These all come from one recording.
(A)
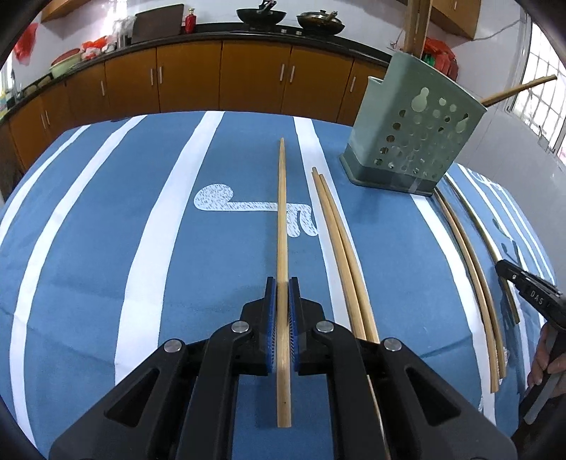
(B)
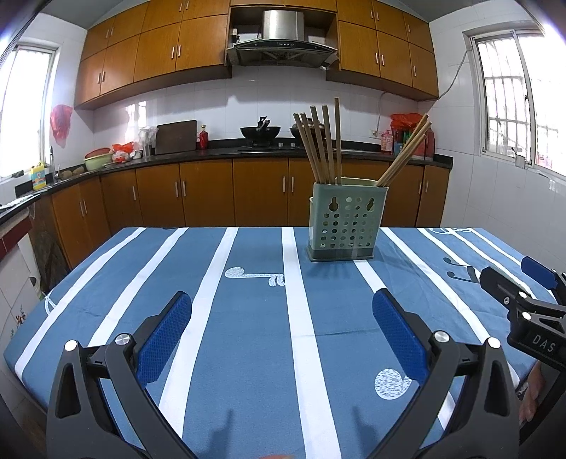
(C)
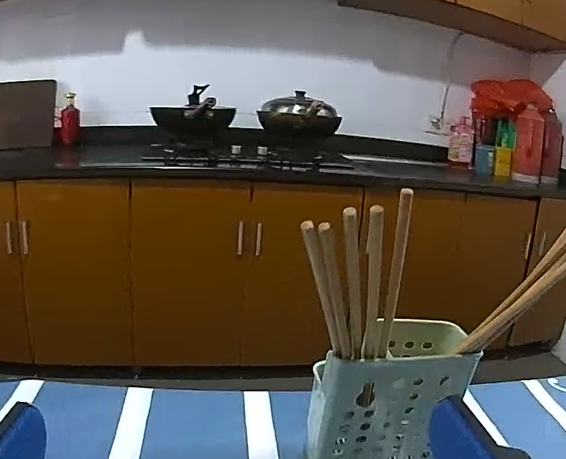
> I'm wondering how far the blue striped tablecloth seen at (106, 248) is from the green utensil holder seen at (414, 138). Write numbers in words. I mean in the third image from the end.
twenty-eight centimetres
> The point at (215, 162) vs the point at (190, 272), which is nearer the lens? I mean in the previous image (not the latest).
the point at (190, 272)
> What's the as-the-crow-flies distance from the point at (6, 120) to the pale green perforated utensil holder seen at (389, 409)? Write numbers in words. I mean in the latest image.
one hundred ninety-two centimetres
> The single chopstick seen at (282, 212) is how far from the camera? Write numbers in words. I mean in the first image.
sixteen centimetres
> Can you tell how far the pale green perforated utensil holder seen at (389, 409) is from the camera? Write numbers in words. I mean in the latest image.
thirty-five centimetres
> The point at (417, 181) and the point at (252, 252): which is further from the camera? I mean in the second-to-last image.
the point at (417, 181)
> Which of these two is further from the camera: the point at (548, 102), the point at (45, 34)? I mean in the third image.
the point at (548, 102)
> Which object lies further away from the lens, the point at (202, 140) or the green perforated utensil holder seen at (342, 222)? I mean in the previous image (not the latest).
the point at (202, 140)
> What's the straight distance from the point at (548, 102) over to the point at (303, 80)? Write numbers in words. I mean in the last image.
one hundred twenty-two centimetres
